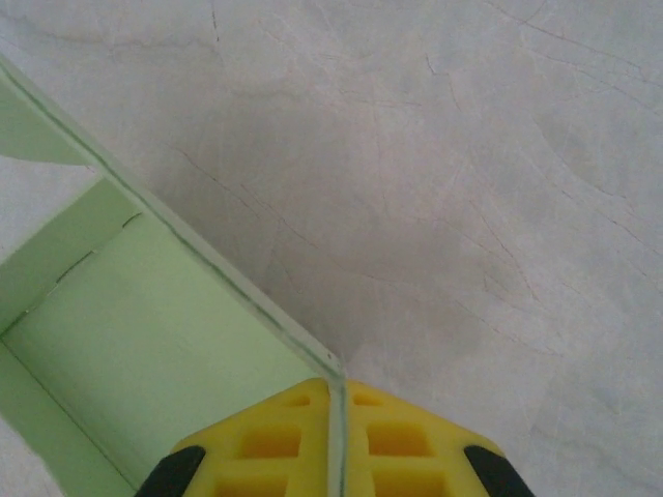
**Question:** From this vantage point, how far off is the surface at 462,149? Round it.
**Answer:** 0.20 m.

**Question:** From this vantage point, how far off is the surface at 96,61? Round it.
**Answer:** 0.24 m.

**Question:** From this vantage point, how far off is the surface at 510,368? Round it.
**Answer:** 0.19 m.

